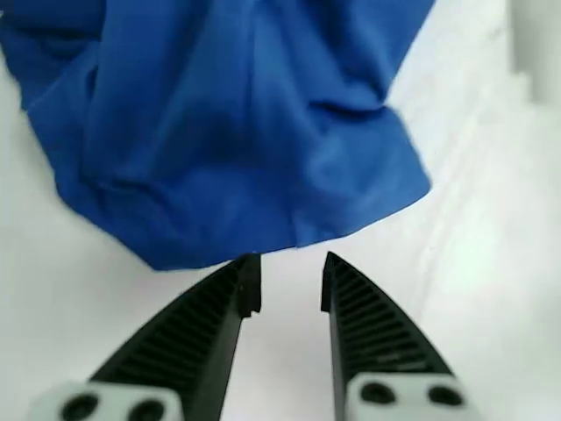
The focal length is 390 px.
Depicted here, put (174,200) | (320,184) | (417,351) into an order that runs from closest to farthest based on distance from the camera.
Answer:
1. (417,351)
2. (320,184)
3. (174,200)

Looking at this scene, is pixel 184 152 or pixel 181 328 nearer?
pixel 181 328

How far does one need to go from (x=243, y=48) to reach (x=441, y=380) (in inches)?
4.02

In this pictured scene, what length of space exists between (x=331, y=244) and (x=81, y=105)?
125 millimetres

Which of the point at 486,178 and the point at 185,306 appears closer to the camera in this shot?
the point at 185,306

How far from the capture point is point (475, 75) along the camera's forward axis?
0.169 m

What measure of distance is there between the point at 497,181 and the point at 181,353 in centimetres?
16.0

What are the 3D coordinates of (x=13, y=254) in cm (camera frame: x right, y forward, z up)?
(-14.3, 21.4, -2.4)

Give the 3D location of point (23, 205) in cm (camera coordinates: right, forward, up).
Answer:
(-13.2, 20.4, 0.2)

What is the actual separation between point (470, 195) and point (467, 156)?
0.060 ft

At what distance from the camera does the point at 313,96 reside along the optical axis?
0.139 meters

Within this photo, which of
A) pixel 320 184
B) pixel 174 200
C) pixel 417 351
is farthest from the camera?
pixel 174 200

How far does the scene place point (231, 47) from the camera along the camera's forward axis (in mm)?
122

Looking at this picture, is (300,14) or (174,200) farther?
(174,200)

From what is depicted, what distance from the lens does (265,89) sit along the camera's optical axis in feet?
0.403

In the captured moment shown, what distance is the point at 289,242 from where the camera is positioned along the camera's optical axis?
0.192 meters

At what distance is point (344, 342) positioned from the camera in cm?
9.2

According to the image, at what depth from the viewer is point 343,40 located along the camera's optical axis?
14.7cm

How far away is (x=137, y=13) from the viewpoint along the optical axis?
0.447 feet

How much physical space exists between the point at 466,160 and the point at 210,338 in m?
0.143

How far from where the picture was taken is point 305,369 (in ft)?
0.731

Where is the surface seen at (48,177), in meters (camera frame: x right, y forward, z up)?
(-0.115, 0.198, 0.016)

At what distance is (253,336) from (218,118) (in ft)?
0.432
